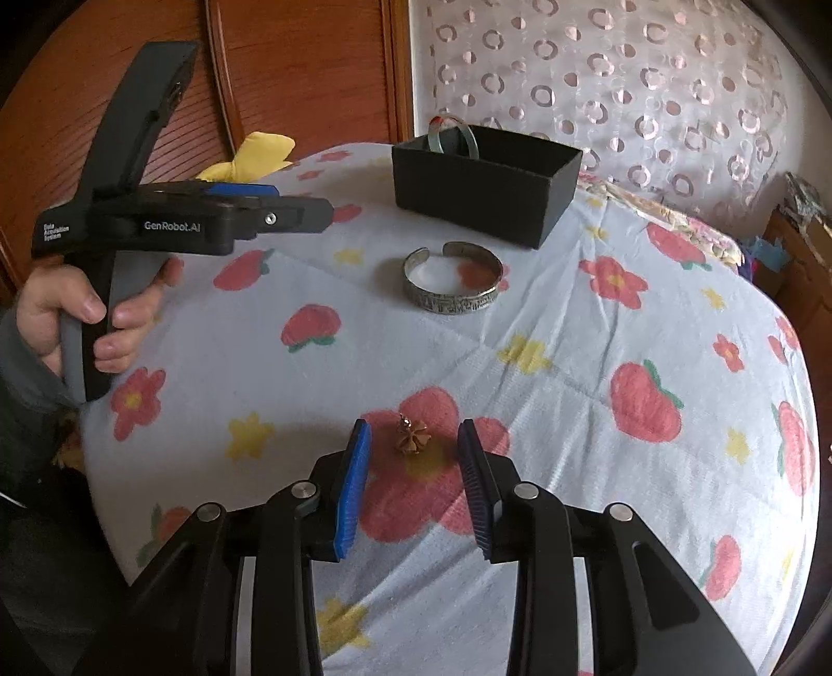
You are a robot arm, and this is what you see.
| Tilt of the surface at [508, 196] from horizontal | 89 degrees |
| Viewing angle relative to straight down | 41 degrees |
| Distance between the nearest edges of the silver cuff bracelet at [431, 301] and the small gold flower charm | 6 cm |
